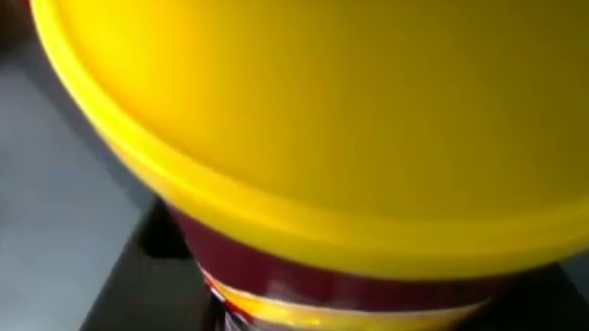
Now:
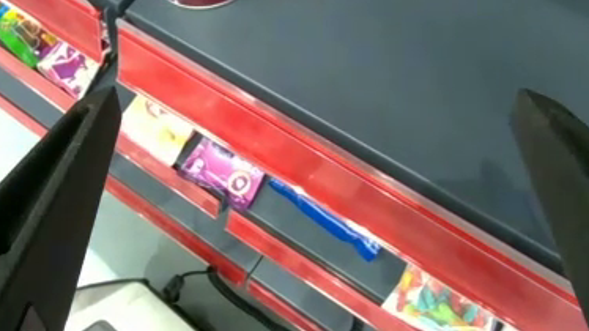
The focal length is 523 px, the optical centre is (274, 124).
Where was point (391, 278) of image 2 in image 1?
out of view
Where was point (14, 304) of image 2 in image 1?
on the gripper
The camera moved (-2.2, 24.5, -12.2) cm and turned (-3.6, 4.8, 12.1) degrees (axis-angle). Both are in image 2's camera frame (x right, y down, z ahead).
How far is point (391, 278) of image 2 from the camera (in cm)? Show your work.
Match in image 1: out of view, so can't triangulate
Depth: about 63.1 cm
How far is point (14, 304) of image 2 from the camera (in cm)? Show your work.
Match in image 1: it moves with the camera, so can't triangulate
Depth: about 7.5 cm
